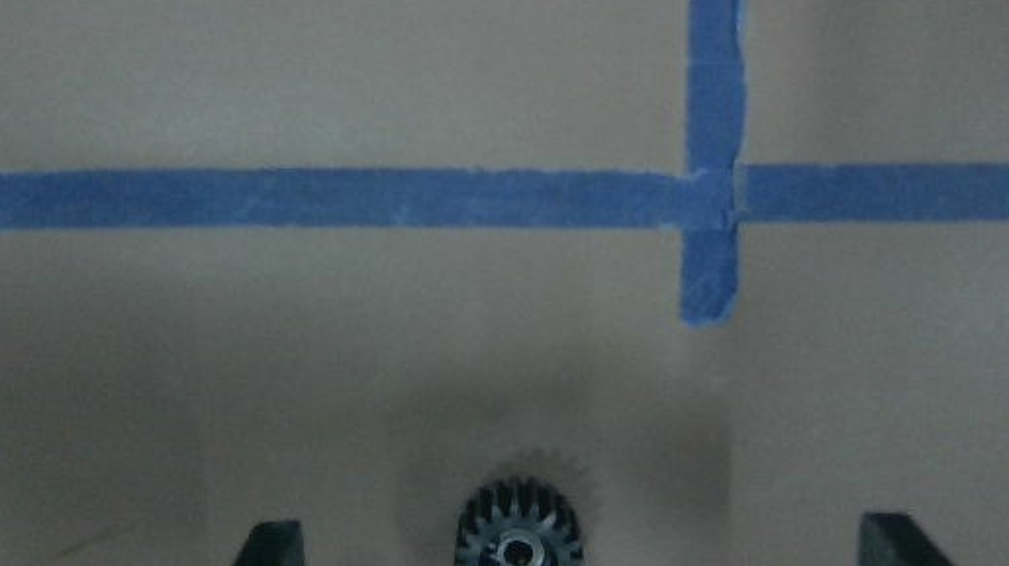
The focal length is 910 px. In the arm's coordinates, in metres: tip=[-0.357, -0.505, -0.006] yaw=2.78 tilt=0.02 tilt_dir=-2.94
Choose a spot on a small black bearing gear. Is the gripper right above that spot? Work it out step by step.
Small black bearing gear: pixel (520, 539)
Going straight down, the gripper lands at: (575, 536)
Gap right in the picture ≈ -0.010 m
Gap up in the picture ≈ 0.001 m
Picture right, in the arm's axes = (cos(yaw), sin(yaw)) = (cos(2.78), sin(2.78)) = (-0.935, 0.354)
Picture up, in the arm's axes = (-sin(yaw), cos(yaw)) = (-0.354, -0.935)
Move = gap right × picture right + gap up × picture up = -0.010 × (-0.935, 0.354) + 0.001 × (-0.354, -0.935) = (0.009, -0.004) m
Goal = tip + move = (-0.357, -0.505) + (0.009, -0.004) = (-0.348, -0.509) m
Length of the move = √(0.009² + (-0.004)²) = 0.010 m
Lined up (within 0.02 m)? 0.010 < 0.02, so yes
